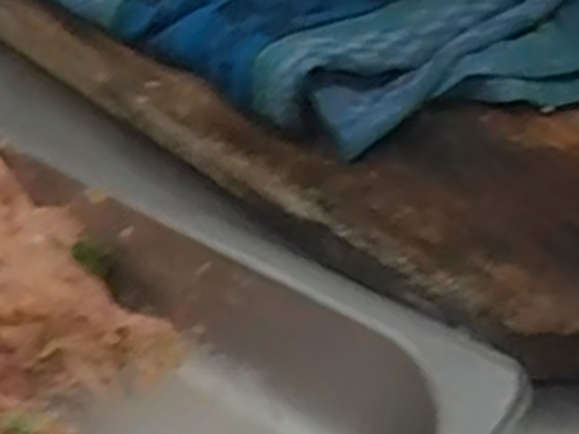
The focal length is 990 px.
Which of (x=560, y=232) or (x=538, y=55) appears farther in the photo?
(x=538, y=55)

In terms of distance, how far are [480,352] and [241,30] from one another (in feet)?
0.737

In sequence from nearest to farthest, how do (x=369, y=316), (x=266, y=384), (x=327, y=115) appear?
(x=369, y=316) < (x=266, y=384) < (x=327, y=115)

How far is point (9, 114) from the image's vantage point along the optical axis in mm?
632

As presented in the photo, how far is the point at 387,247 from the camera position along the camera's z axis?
0.430 metres

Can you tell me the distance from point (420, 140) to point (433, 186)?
0.033 meters

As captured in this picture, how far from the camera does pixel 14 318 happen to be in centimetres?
38.3

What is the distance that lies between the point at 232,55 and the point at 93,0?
4.68 inches

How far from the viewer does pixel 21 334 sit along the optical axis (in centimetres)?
39.0

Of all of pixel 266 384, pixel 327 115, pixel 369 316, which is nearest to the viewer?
pixel 369 316

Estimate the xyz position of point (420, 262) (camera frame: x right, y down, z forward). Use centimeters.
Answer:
(5.5, 1.9, 41.9)

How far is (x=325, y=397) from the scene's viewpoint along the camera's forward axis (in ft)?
1.258

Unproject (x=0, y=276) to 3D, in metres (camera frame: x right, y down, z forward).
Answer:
(-0.114, 0.024, 0.387)

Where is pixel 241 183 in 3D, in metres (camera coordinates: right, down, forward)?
(-0.024, -0.016, 0.487)

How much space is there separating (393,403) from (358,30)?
197 millimetres

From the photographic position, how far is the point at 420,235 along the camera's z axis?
43.0 cm

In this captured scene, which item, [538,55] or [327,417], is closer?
[327,417]

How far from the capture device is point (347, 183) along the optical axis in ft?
1.492

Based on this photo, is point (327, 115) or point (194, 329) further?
point (327, 115)

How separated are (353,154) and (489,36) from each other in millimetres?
100

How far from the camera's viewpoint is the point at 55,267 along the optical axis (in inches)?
15.86

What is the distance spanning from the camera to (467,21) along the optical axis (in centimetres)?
49.9

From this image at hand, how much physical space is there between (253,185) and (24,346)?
0.142 meters
